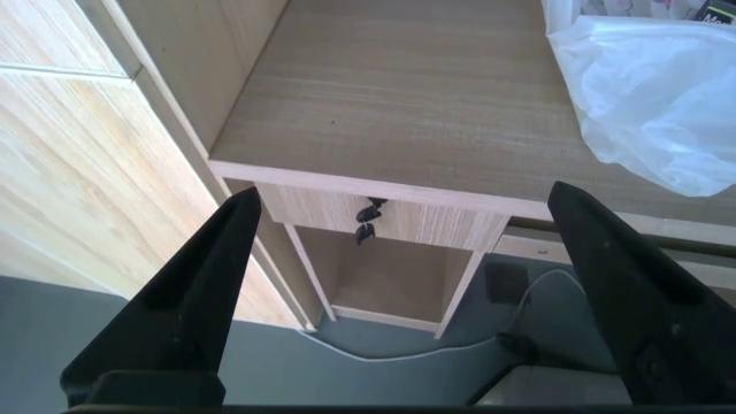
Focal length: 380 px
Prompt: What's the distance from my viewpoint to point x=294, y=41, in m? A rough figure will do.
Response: around 0.47 meters

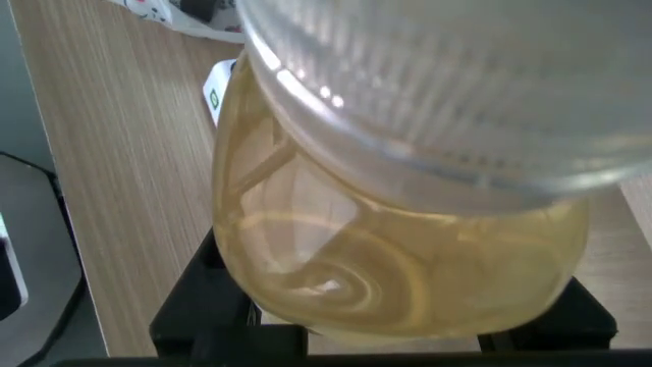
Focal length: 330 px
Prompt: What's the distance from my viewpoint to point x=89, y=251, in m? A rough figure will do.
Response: around 0.27 meters

